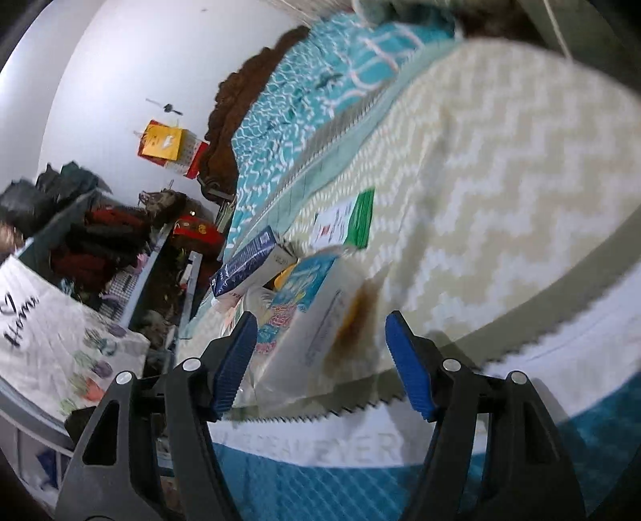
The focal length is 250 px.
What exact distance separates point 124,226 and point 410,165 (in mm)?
1980

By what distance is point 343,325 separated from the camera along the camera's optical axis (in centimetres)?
18.0

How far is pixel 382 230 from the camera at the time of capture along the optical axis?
19.8 cm

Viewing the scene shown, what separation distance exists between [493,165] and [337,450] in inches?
8.58

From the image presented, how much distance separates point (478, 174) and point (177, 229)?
2.108m

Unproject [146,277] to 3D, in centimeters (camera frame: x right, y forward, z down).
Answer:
(-119.0, 139.7, 13.1)

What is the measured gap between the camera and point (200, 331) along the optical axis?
62.8 centimetres

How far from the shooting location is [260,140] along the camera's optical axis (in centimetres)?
144.3

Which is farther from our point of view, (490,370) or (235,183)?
(235,183)

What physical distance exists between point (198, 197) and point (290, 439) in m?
2.341

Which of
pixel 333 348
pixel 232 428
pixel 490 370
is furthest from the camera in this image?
pixel 232 428

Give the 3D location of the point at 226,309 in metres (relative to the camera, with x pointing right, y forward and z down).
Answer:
(-0.131, 0.323, 0.072)

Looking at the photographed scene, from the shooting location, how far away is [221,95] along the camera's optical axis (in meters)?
1.624

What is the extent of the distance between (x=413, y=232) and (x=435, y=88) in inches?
6.59

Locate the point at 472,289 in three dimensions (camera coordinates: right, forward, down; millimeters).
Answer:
(81, 113, 17)

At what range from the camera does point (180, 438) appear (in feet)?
0.141

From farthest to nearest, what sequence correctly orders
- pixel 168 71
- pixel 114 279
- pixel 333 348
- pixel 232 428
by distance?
1. pixel 168 71
2. pixel 114 279
3. pixel 232 428
4. pixel 333 348

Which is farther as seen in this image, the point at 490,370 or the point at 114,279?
the point at 114,279

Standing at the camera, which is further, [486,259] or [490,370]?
[486,259]

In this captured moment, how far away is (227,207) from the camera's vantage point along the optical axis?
77.12 inches

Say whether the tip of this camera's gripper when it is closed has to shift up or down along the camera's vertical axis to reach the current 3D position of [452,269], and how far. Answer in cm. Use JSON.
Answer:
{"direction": "up", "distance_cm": 3.0}

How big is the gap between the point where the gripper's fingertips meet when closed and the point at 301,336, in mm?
16

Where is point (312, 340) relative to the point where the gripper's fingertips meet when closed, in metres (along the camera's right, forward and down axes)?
(-0.005, 0.012, 0.012)

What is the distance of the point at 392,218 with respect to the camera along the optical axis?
0.631 feet

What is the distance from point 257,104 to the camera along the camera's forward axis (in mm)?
1630

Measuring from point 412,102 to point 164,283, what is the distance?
1.937m

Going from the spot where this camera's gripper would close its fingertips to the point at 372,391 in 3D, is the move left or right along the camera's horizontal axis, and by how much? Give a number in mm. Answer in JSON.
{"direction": "right", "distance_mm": 32}
